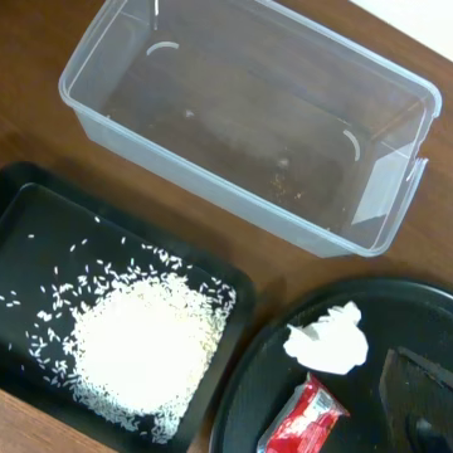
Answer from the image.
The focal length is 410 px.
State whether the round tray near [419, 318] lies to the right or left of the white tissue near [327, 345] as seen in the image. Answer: right
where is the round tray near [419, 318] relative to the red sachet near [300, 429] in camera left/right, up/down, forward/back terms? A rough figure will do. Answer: right: 0.14 m, up: 0.09 m, forward: 0.05 m
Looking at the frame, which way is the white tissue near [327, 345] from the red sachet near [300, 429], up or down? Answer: up
